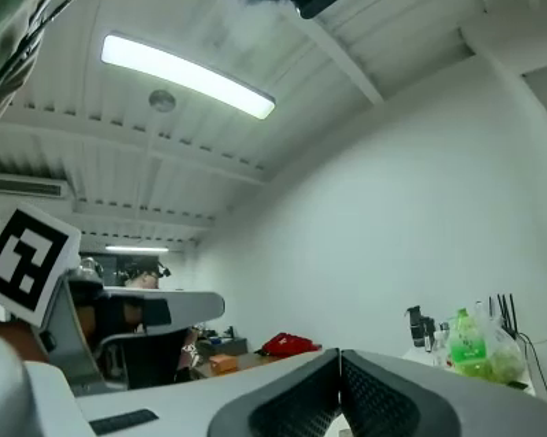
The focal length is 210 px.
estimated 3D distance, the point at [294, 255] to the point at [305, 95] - 1.56 m
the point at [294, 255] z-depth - 2.12 m
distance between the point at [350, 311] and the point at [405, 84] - 2.00 m
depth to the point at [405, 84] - 1.39 m
